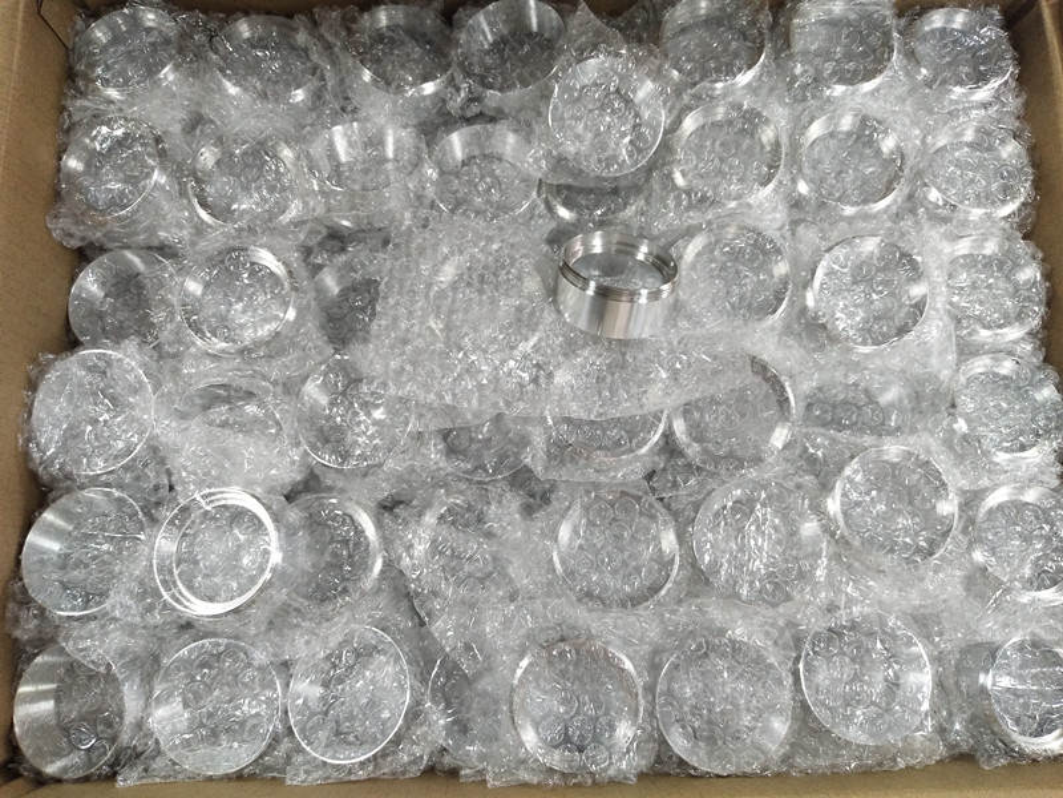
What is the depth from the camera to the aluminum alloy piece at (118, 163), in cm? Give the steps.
Opposite edges: (106, 114), (106, 226)
Actual size parallel to the image plane ≈ 6.1 cm
Size in pixels = 226 - 114 = 112 px
Focal length ≈ 800 px
Distance = focal length × actual size / size in pixels = 800 × 6.1 / 112 = 43.6 cm
